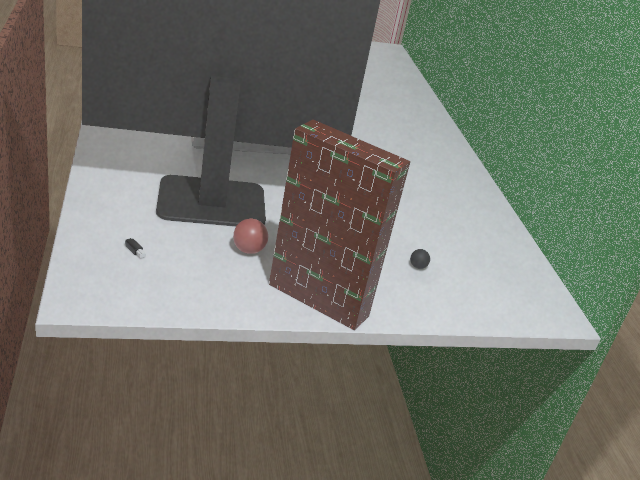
Question: Would you say the point at [201, 221] or the box at [336, 221] is farther from the camera?
Answer: The point at [201, 221].

Question: Would you say the point at [608, 246] or the point at [307, 154] is farther from the camera?
Answer: The point at [608, 246].

Question: Depth of the ball at [420, 258] from the viewer? Give it in m.
Answer: 1.48 meters.

Question: how far apart the monitor at [223, 82] and the ball at [420, 258]
Give it in m.
Answer: 0.50 meters.

Question: is the point at [639, 322] more distant from the lens than the monitor at [223, 82]
Write 1 for yes and 0 for no.
Answer: 1

Question: Looking at this photo, is the point at [176, 154] farther from the camera than the point at [350, 148]? Write 1 for yes and 0 for no.
Answer: 1

Question: Depth to the point at [442, 60], please. Give it in m.
Answer: 2.28 meters.

